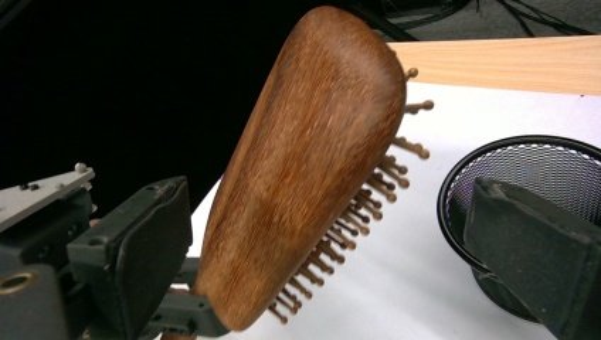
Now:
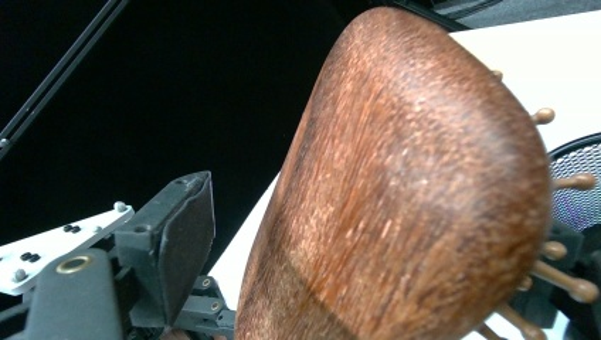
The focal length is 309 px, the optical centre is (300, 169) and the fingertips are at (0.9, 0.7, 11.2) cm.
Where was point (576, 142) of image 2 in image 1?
[490, 145]
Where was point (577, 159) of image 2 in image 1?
[491, 158]
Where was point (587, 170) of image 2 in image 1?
[497, 168]
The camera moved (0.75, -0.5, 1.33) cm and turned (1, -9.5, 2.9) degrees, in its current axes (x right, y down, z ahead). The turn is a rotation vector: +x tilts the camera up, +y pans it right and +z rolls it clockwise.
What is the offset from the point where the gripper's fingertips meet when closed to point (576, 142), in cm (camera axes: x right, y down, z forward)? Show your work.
Same point in image 1: (490, 145)
Lens distortion: small
Without the rotation = (490, 145) rotated by (-1, 9.5, -2.9) degrees = (567, 135)
Parallax in x = 567 − 576 = -9 px, too small to triangulate
Depth by eye ≈ 15.5 cm
Right of the camera ≈ 14.0 cm
Down from the camera ≈ -1.4 cm
Offset = (right, down, depth) − fingertips = (14.0, -1.4, 15.5) − (0.9, 0.7, 11.2) = (13.1, -2.1, 4.3) cm
Between the fingers? no
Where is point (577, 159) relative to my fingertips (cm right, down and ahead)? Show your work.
Same point in image 1: (491, 158)
Lens distortion: small
Without the rotation = (491, 158) rotated by (-1, 9.5, -2.9) degrees = (570, 150)
Parallax in y = 150 − 159 = -9 px, too small to triangulate
Depth by eye ≈ 15.8 cm
Right of the camera = (x − centre x) × depth / focal length = (577 − 300) × 15.8 / 309 = 14.2 cm
Down from the camera = (y − centre y) × depth / focal length = (159 − 169) × 15.8 / 309 = -0.5 cm
Offset = (right, down, depth) − fingertips = (14.2, -0.5, 15.8) − (0.9, 0.7, 11.2) = (13.3, -1.2, 4.6) cm
Between the fingers? no
